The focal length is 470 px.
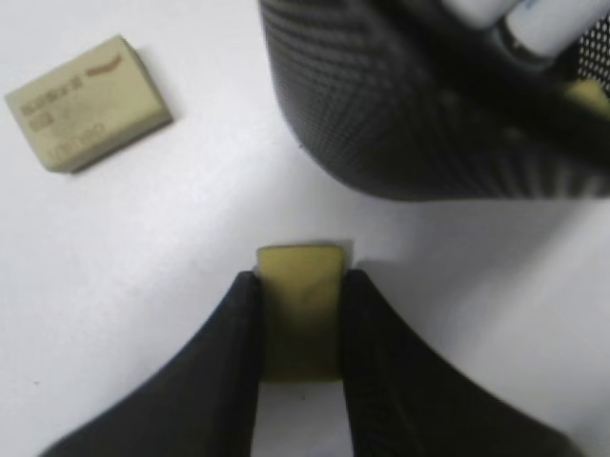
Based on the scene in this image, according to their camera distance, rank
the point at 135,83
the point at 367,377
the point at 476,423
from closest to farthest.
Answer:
the point at 476,423 → the point at 367,377 → the point at 135,83

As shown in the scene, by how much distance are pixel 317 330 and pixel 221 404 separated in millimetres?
47

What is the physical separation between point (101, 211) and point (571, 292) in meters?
0.124

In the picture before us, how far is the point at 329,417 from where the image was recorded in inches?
4.89

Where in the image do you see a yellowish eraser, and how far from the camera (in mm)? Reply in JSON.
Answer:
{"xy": [299, 304], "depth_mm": 112}

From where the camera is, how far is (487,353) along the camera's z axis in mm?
124

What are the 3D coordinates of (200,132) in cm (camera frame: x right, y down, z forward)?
(-2.7, -2.0, 12.0)

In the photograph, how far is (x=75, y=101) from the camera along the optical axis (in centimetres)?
10.8

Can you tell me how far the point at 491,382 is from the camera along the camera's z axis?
0.408 feet

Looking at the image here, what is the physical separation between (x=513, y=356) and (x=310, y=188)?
0.228 ft

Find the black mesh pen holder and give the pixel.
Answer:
(420,105)

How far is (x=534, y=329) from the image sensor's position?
12.4 centimetres

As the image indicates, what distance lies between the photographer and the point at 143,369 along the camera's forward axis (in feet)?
0.400

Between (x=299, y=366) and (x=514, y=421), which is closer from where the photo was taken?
(x=514, y=421)

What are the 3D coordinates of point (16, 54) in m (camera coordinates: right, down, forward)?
(-0.072, -0.039, 0.118)

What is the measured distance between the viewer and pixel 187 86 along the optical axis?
11.9 centimetres

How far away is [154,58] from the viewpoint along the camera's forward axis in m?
0.119

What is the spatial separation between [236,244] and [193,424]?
0.063 meters

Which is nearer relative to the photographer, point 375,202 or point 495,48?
point 495,48
